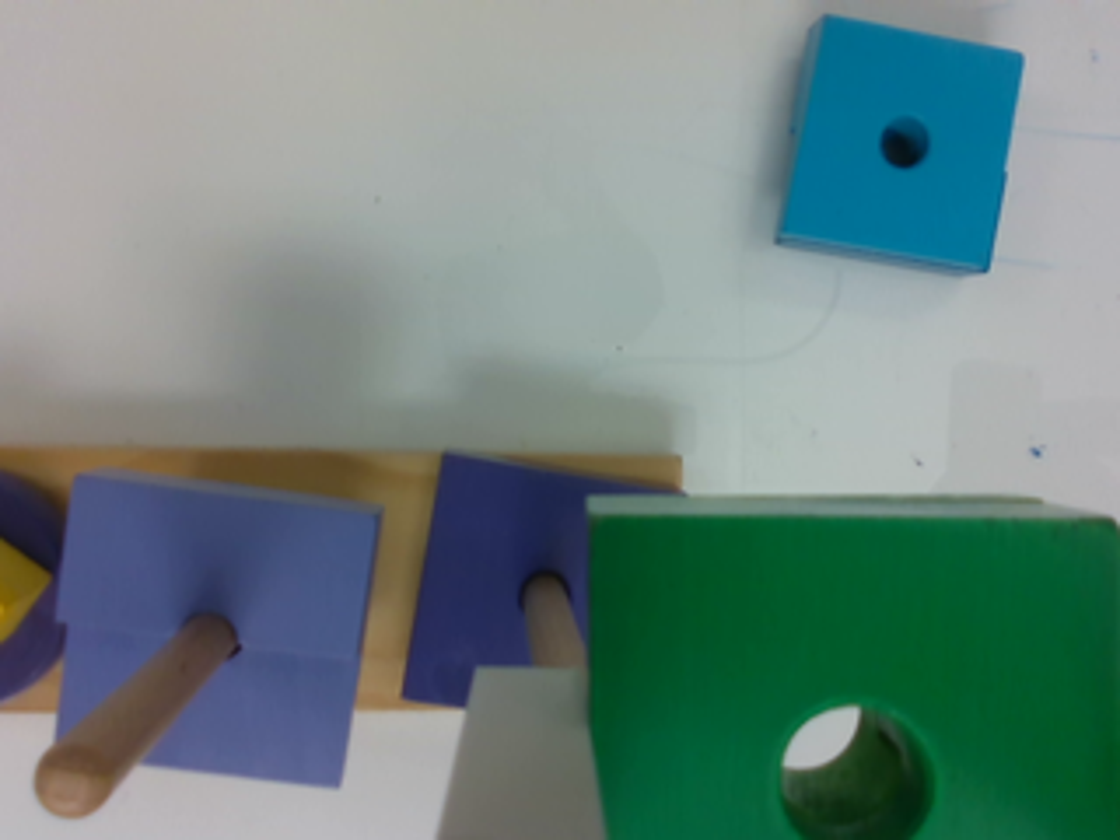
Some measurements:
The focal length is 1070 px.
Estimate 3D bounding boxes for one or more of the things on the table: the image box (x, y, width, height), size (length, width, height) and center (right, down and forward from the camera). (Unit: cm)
- blue square block: [777, 18, 245, 255]; [7.2, 6.9, 2.6]; [10.9, -8.8, 35.8] cm

